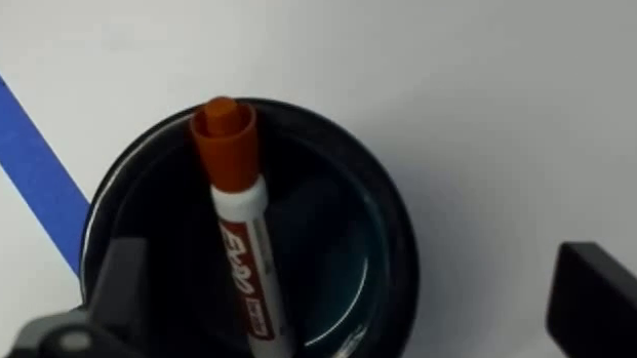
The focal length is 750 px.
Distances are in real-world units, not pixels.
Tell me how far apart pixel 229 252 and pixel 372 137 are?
98mm

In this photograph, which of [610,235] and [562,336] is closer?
[562,336]

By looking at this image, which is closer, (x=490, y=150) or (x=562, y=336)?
(x=562, y=336)

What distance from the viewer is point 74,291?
0.32m

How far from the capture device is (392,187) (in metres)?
0.22

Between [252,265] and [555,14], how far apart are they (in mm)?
164

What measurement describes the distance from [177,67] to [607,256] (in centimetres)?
21.3

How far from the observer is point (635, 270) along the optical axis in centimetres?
31.1

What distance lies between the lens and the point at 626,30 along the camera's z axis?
0.32 metres

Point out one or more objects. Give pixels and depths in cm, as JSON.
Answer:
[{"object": "marker", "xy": [251, 263], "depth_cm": 24.5}, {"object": "mug", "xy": [403, 251], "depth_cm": 22.2}]

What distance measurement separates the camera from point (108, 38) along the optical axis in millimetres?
325

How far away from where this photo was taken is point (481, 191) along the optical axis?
315mm

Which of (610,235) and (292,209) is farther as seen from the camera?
(610,235)

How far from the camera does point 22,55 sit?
12.85 inches

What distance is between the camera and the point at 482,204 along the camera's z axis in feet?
1.03

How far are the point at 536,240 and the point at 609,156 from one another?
0.04 metres

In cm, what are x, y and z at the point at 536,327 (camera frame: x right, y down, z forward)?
(8.4, 5.8, 31.1)

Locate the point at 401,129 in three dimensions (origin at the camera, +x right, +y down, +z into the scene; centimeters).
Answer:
(3.3, -2.0, 31.7)
